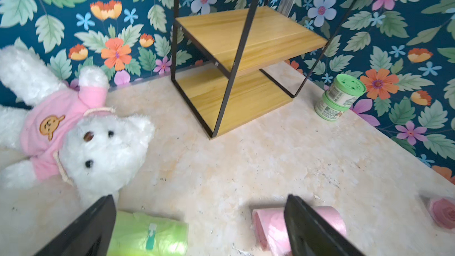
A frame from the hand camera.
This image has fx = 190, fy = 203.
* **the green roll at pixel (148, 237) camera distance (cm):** 24.4
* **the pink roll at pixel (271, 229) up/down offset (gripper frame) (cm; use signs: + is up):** -19.3
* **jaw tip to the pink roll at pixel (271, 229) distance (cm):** 23.9
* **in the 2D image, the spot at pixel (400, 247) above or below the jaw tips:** below
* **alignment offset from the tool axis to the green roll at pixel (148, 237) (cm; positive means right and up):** (-7.2, -17.2)
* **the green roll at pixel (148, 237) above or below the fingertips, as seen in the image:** below
